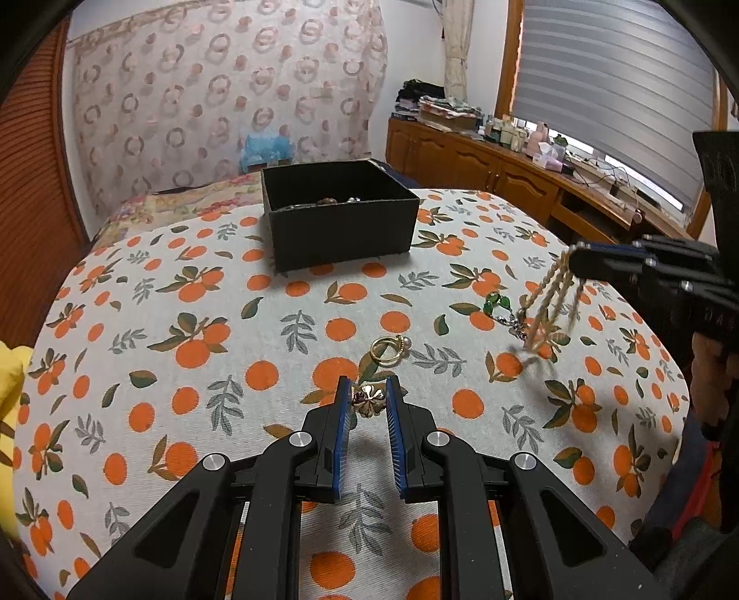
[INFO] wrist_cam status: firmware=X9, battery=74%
Give me the range from the camera to the black open box at column 340, row 217. A rough figure will do. Answer: Roughly 21 cm.
What's the depth to the point at column 389, row 351? A rough figure will do. Answer: Roughly 18 cm.
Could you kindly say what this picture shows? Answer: It shows a dark gripper holding a small shiny metallic item over a table, with a few pieces of jewellery, a black box and a second gripper also in view.
distance camera point column 257, row 314
A rough figure will do. Answer: Roughly 20 cm.
How much distance separates the camera from point column 485, row 84? A rough figure will do. Answer: Roughly 142 cm.
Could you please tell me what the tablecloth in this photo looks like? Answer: It is a white cloth printed with orange fruits, green leaves and grey sprigs.
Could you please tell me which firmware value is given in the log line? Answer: The firmware is X9.
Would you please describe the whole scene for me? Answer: A gripper reaches over a table covered with a patterned cloth, holding a small shiny piece, while another gripper on the right holds some beige strands. A gold-coloured ring-shaped item and a piece with green parts lie on the cloth, and an open black box stands further back. Behind the table are a patterned curtain, a wooden cabinet with many items on top, and a window with a grey blind.
